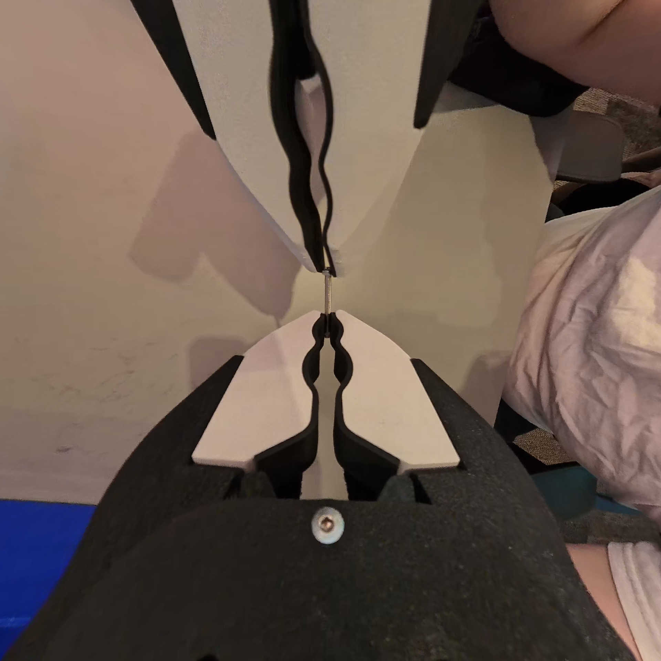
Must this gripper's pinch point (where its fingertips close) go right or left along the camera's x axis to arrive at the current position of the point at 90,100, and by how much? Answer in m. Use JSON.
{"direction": "left", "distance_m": 0.185}

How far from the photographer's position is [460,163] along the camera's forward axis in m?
0.27

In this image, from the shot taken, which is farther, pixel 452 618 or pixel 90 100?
pixel 90 100

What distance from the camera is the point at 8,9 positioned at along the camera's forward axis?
200mm

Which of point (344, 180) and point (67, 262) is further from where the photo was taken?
point (67, 262)

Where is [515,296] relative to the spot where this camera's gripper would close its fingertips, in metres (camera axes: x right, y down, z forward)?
(0.199, -0.029, 0.152)

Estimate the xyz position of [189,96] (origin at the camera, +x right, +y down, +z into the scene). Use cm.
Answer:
(-4.1, -6.8, 8.1)

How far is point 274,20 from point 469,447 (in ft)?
0.37

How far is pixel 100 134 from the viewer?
0.712 ft

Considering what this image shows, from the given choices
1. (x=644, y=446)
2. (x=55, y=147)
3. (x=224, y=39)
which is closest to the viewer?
(x=224, y=39)

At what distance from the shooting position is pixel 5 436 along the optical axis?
0.732 ft

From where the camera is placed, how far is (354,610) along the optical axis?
40 mm

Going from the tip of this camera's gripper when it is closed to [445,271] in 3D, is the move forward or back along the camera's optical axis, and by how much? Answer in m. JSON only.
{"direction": "forward", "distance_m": 0.136}

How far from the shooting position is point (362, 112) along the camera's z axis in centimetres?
7.0

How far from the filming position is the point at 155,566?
4.4 cm

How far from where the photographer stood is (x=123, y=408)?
237 mm

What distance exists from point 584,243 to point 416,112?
387mm

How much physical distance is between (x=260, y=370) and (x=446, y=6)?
0.10 m

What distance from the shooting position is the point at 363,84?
2.61 inches

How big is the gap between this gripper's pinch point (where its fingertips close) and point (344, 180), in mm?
73

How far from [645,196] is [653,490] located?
291 mm

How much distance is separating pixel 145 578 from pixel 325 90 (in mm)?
105

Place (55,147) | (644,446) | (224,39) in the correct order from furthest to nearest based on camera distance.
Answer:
(644,446)
(55,147)
(224,39)

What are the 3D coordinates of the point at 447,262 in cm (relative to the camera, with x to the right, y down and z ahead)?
(11.8, -6.9, 28.0)

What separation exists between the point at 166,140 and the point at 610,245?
43.5 centimetres

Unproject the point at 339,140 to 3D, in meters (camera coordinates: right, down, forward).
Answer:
(0.002, -0.051, 0.075)

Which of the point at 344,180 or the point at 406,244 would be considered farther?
the point at 406,244
